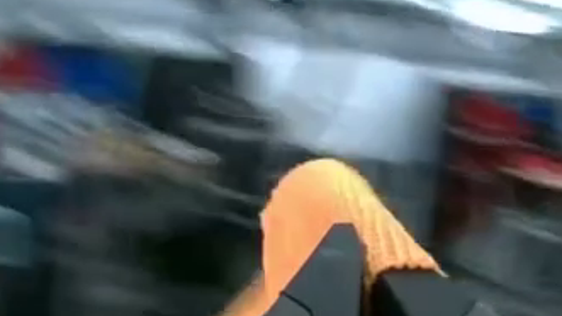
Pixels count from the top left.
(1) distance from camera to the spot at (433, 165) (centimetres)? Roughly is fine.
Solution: The spot at (433, 165) sits about 430 cm away.
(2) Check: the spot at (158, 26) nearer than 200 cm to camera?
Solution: no
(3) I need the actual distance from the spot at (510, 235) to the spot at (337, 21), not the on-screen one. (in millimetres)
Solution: I get 2033 mm.
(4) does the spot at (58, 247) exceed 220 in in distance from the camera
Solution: no
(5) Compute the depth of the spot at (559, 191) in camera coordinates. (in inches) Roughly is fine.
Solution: It's 139 in away.
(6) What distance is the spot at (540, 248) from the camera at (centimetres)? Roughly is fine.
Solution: Roughly 355 cm from the viewpoint.
